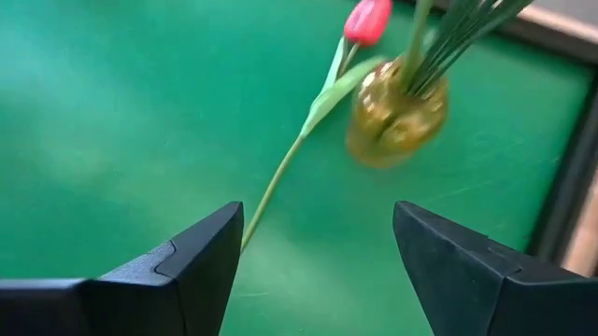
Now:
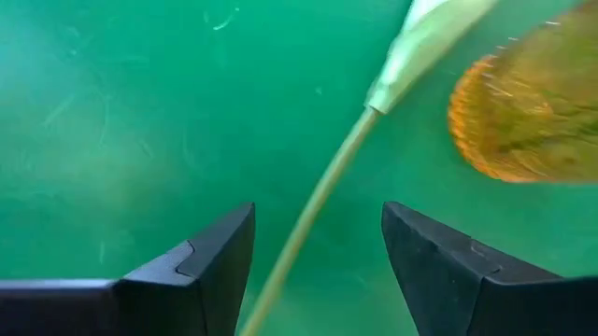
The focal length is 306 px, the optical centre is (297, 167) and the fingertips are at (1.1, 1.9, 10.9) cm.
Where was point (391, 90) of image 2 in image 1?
[308, 126]
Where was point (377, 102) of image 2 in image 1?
[302, 132]
